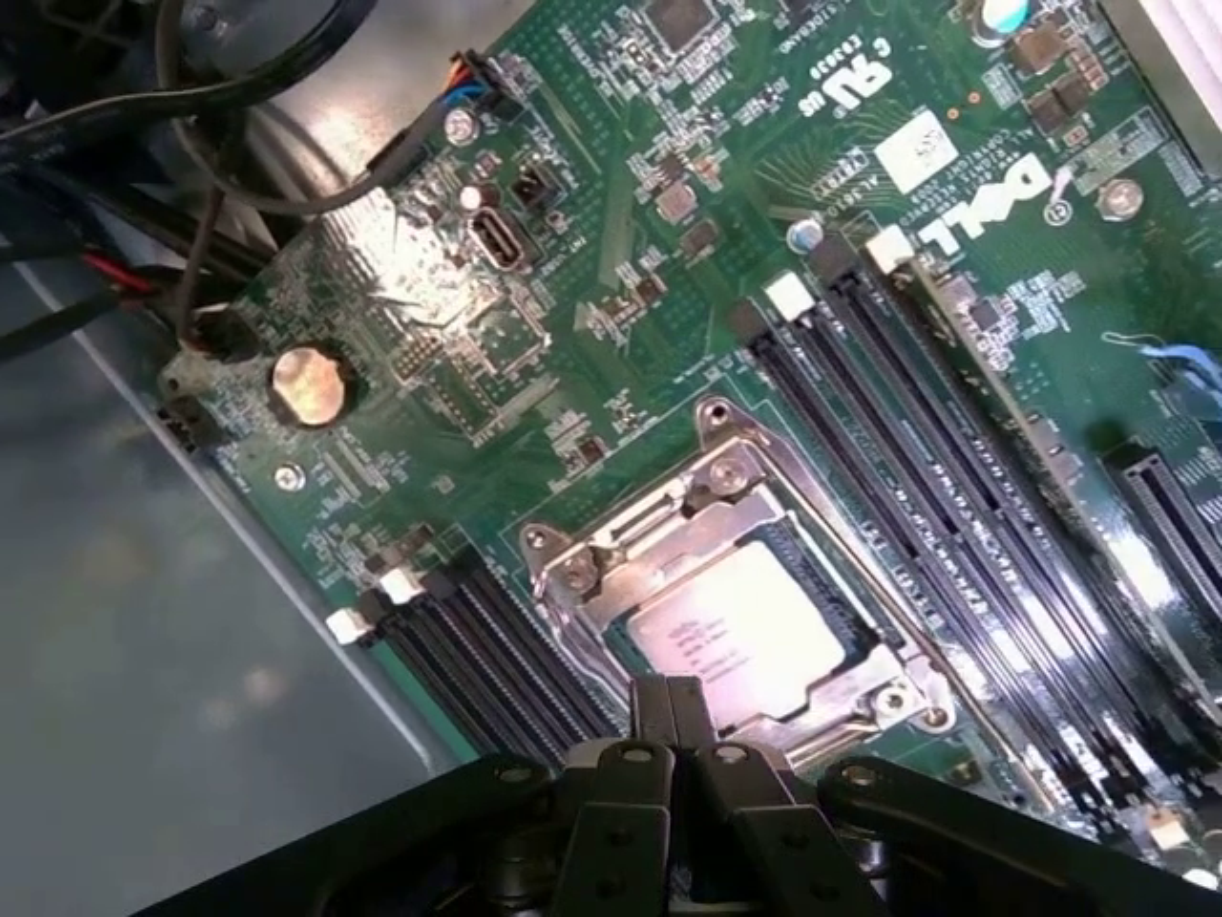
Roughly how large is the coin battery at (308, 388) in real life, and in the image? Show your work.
Real size ~ 2.0 cm
Edges: (308, 346), (308, 425)
Apparent size = 425 - 346 = 79 px
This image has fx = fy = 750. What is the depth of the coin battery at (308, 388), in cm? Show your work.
Distance from the camera = focal length * real size / apparent size = 750 * 2.0 / 79 = 19.0 cm
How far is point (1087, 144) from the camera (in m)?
0.151
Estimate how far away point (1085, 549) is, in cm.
16.8
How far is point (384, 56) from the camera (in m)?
0.184
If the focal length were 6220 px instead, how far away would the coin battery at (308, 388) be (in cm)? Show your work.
Distance from the camera = focal length * real size / apparent size = 6220 * 2.0 / 79 = 157.5 cm
